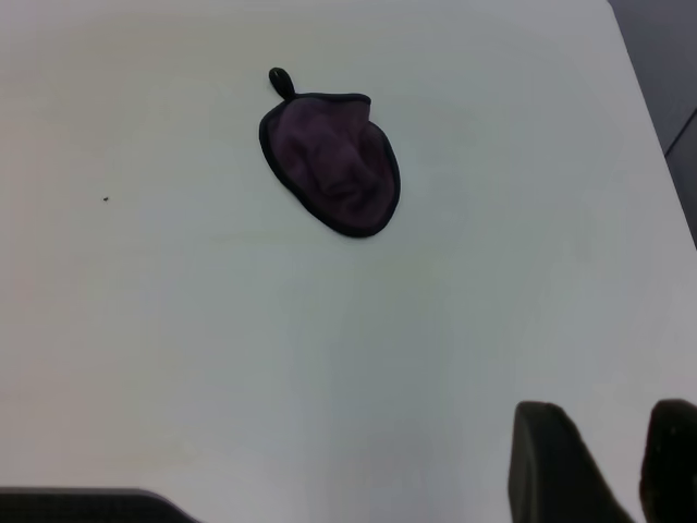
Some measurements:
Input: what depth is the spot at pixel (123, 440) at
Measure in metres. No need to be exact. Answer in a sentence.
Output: The spot at pixel (123, 440) sits 0.47 metres from the camera.
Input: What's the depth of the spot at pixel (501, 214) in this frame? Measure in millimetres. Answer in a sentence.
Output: The distance between the lens and the spot at pixel (501, 214) is 606 millimetres.
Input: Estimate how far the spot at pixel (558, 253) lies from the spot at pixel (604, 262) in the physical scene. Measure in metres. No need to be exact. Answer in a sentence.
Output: The segment joining the spot at pixel (604, 262) and the spot at pixel (558, 253) has a length of 0.04 metres.
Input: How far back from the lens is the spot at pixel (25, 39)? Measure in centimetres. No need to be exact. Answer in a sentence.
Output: From the viewpoint of this photo, the spot at pixel (25, 39) is 67 centimetres away.
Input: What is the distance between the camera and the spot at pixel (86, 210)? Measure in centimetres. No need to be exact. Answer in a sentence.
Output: In this image, the depth of the spot at pixel (86, 210) is roughly 57 centimetres.
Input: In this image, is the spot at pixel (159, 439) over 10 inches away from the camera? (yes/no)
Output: yes
